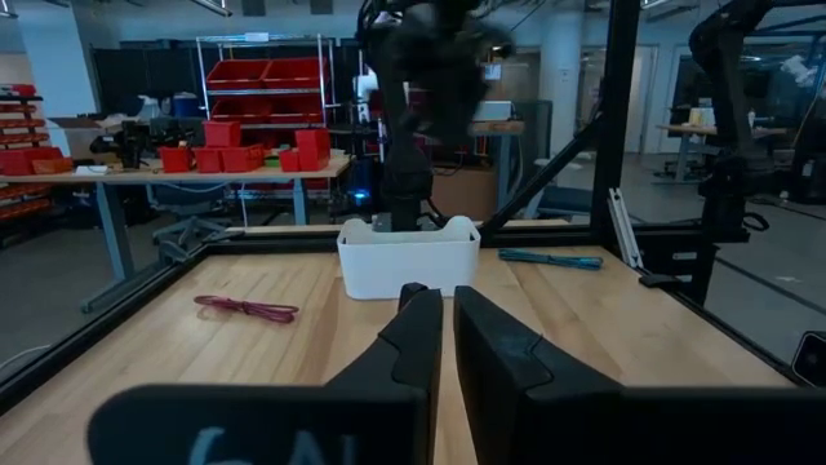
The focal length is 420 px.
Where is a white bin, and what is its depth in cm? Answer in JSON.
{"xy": [407, 256], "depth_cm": 54.9}
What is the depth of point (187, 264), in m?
0.692
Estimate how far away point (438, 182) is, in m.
2.525
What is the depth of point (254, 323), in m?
0.517
